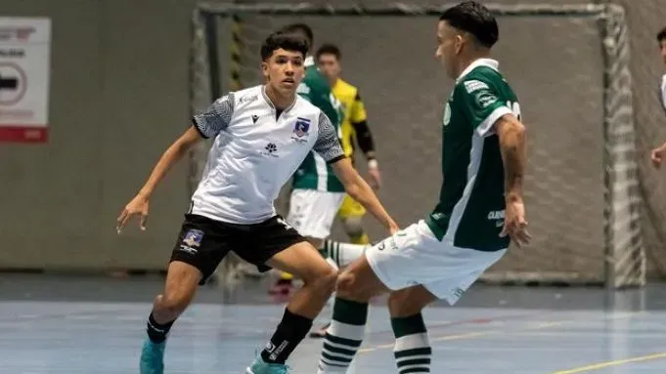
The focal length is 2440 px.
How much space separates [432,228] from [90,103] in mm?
17264

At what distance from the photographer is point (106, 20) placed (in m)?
27.5

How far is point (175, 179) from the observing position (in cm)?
2738

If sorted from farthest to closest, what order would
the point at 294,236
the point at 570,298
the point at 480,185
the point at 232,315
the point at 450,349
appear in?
1. the point at 570,298
2. the point at 232,315
3. the point at 450,349
4. the point at 294,236
5. the point at 480,185

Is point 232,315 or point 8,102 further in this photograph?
point 8,102

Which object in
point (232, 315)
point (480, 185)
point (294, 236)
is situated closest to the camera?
point (480, 185)

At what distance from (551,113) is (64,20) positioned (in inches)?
221

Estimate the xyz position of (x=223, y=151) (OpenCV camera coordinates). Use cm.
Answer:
(-60, -19, 1325)

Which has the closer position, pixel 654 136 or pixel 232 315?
pixel 232 315

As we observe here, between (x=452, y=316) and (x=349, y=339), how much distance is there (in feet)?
30.2

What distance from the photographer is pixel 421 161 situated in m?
27.0

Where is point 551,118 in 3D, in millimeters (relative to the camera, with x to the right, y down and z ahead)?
(2376, -746, 26537)

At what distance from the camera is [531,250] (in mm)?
26678

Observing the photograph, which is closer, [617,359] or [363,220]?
[617,359]

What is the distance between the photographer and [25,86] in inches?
1086

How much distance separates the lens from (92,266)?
1094 inches

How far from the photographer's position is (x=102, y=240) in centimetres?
2770

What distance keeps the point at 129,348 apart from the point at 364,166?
11.4 m

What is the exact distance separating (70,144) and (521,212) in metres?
18.2

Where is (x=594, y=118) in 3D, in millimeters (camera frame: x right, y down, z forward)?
(2835, -743, 26438)

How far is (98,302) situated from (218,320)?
9.89ft

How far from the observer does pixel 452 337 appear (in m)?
17.5

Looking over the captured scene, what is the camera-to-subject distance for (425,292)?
11220mm
